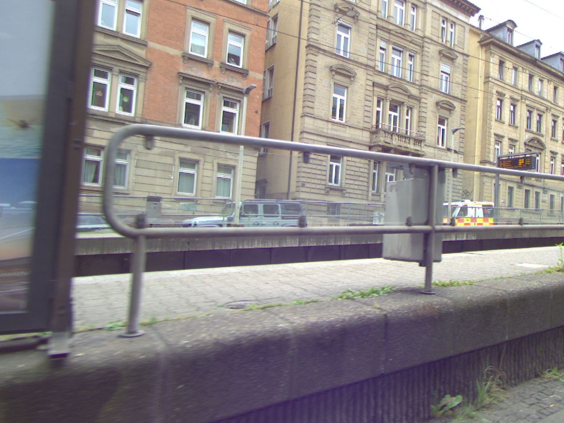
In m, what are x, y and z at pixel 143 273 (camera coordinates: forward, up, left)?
(10.13, -1.40, 3.25)

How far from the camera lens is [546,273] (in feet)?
11.3

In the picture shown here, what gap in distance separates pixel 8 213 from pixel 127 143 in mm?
509

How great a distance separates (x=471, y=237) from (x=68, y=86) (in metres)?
16.7

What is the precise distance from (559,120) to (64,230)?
46.5m

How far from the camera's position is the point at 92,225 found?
5.70 feet

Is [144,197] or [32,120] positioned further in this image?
[144,197]

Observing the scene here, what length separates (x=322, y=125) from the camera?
24540mm

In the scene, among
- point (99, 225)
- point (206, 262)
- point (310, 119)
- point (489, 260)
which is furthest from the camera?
point (310, 119)

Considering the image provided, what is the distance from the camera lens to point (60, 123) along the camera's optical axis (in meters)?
1.72

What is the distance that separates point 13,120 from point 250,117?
21.2 m

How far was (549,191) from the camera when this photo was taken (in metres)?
37.1

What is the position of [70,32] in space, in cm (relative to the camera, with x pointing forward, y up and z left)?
(170, 68, 83)

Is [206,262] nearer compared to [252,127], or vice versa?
[206,262]

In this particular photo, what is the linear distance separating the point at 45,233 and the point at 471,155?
35726mm

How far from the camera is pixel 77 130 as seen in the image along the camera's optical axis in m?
1.82

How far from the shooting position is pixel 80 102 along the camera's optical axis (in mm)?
1786

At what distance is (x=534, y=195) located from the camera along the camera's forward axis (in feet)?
117

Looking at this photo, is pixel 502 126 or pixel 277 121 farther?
pixel 502 126

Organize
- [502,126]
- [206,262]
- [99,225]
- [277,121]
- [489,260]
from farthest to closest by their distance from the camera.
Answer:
1. [502,126]
2. [277,121]
3. [206,262]
4. [489,260]
5. [99,225]

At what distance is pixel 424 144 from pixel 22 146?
97.1 ft

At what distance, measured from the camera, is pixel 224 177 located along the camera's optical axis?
22.1 meters

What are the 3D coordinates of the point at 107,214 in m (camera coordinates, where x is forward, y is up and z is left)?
(1.83, -0.01, 0.73)
